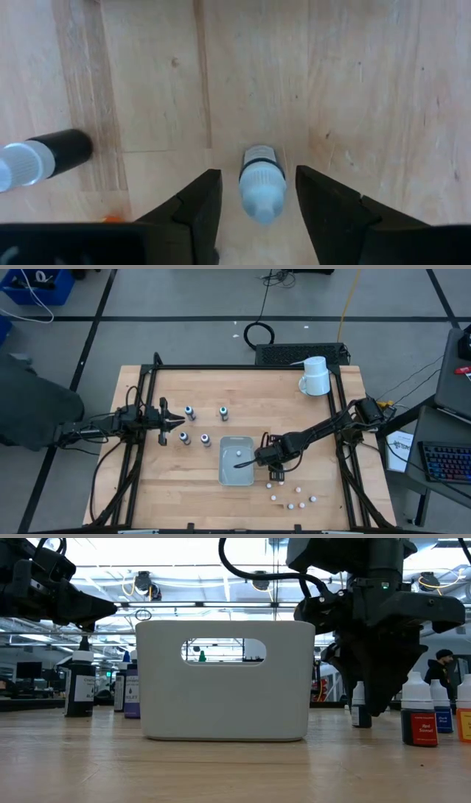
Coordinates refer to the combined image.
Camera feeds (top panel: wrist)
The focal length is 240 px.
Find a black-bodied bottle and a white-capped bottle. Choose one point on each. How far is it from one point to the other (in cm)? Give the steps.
Black-bodied bottle: at (44, 159), depth ≈ 9.4 cm
White-capped bottle: at (261, 180), depth ≈ 8.6 cm
Difference across the image ≈ 8.6 cm
Depth difference = 9.4 - 8.6 = 0.8 cm
Total distance = √(difference across the image² + depth difference²) = √(8.6² + 0.8²) = 8.6 cm
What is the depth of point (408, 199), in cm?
11.6
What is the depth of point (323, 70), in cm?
10.7
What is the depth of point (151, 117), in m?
0.116
